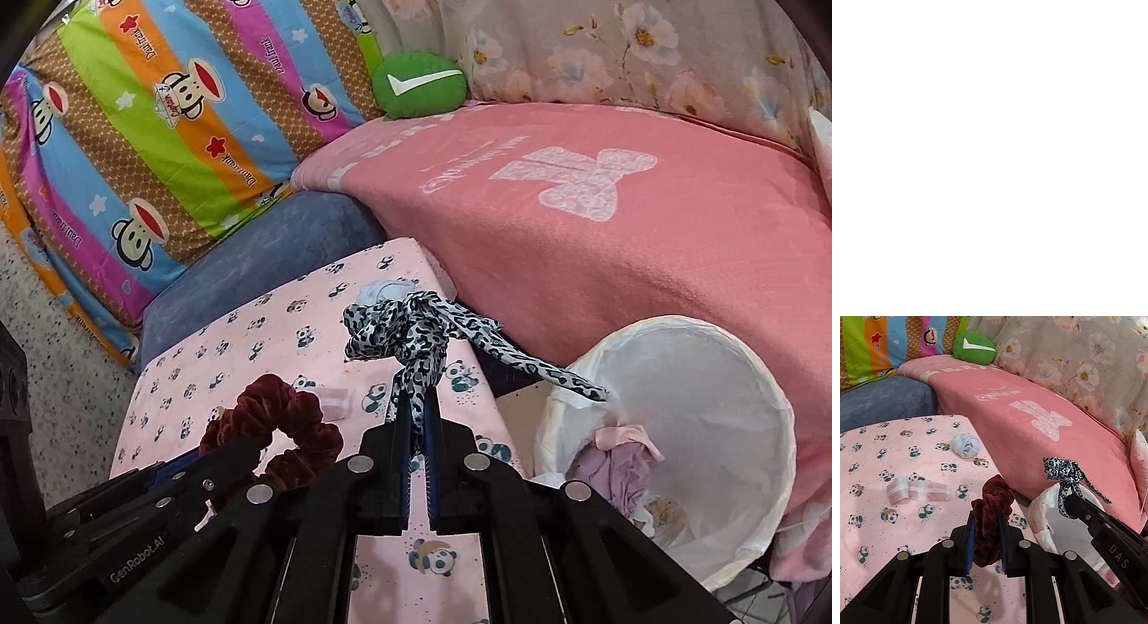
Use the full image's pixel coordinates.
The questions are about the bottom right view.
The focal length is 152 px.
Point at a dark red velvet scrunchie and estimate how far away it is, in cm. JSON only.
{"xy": [993, 502], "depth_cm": 11.4}
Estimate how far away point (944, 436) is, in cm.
37.1
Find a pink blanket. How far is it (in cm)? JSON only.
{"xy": [1046, 431], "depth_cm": 43.7}
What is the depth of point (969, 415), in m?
0.525
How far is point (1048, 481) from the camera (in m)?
0.454
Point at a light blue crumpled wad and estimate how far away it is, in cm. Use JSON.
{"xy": [965, 445], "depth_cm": 31.8}
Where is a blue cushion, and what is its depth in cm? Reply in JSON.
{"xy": [869, 402], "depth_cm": 43.8}
